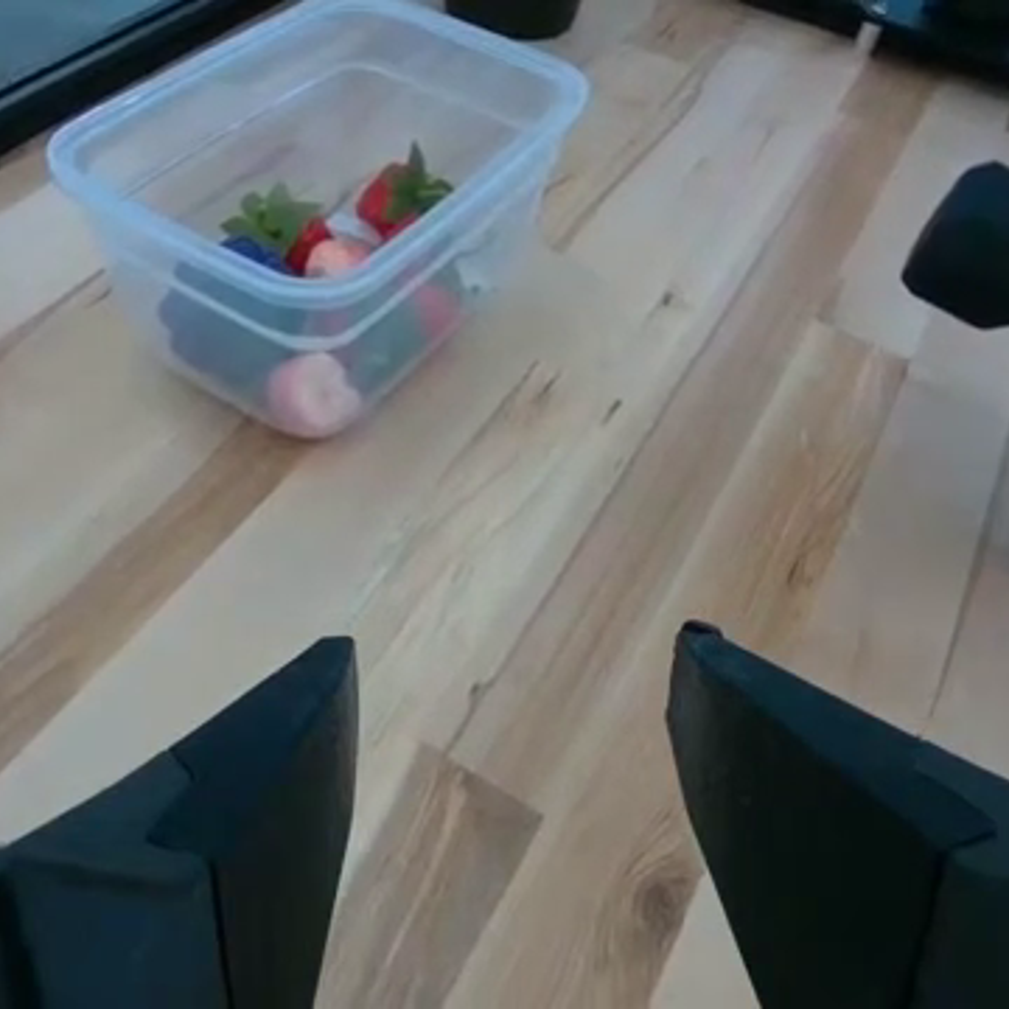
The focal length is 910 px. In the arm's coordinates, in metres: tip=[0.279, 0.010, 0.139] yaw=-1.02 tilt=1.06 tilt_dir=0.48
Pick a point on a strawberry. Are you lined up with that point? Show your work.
Strawberry: at (405, 191)
Where the gripper would land, going straight down: (387, 979)
Offset right in the picture ≈ -0.004 m
Offset up in the picture ≈ 0.293 m
Picture right, in the arm's axes = (cos(yaw), sin(yaw)) = (cos(-1.02), sin(-1.02)) = (0.523, -0.852)
Picture up, in the arm's axes = (-sin(yaw), cos(yaw)) = (0.852, 0.523)
Move = offset right * picture right + offset up * picture up = -0.004 * (0.523, -0.852) + 0.293 * (0.852, 0.523) = (0.248, 0.157) m
New position = tip + move = (0.279, 0.010) + (0.248, 0.157) = (0.527, 0.167) m
Length of the move = sqrt(0.248^2 + 0.157^2) = 0.294 m
Lined up (within 0.02 m)? 0.294 >= 0.02, so no
